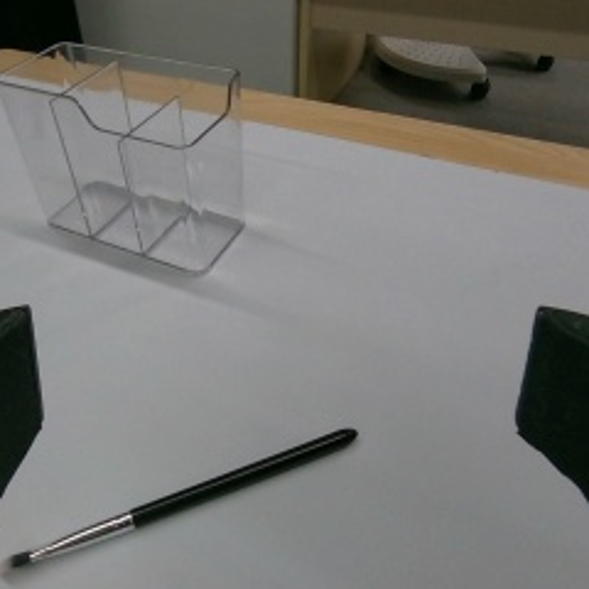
- the organizer depth value: 0.271 m
- the organizer measured width: 0.135 m
